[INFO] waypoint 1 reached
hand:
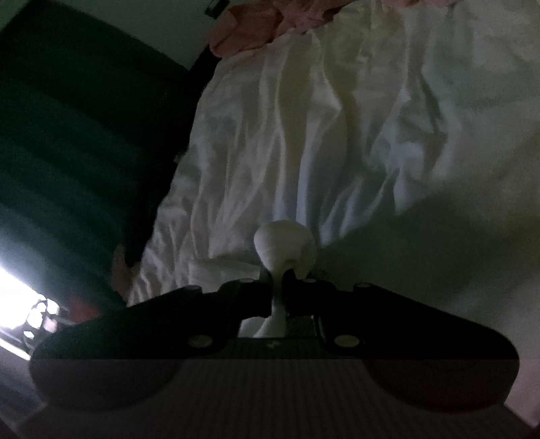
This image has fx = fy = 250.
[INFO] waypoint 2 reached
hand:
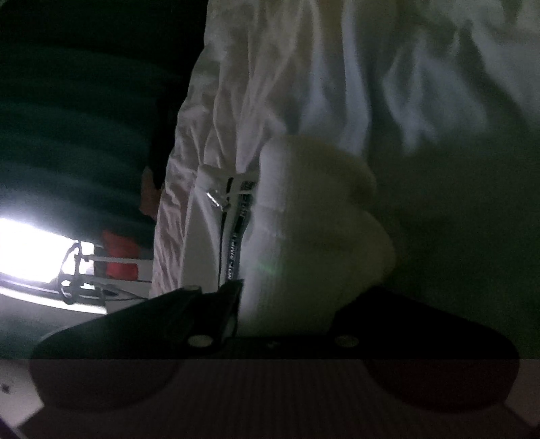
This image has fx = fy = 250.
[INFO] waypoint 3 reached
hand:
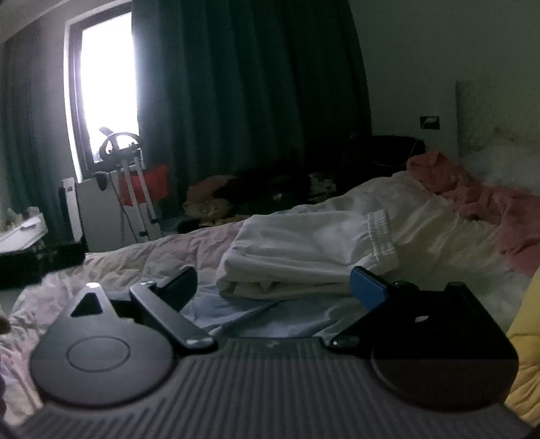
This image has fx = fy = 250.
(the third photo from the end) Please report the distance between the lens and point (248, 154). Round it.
Its depth is about 0.36 meters.
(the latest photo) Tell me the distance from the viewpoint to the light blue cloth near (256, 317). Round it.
I'd say 0.43 meters.
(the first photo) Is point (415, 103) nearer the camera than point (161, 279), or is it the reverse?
It looks like point (415, 103) is nearer.
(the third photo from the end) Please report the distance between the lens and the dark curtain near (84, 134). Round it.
It's roughly 1.18 meters from the lens.
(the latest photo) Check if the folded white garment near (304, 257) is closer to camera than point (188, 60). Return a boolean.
True
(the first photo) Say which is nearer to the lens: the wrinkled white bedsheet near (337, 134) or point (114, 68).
The wrinkled white bedsheet near (337, 134) is closest.
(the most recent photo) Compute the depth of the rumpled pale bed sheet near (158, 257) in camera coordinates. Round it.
Approximately 0.68 meters.
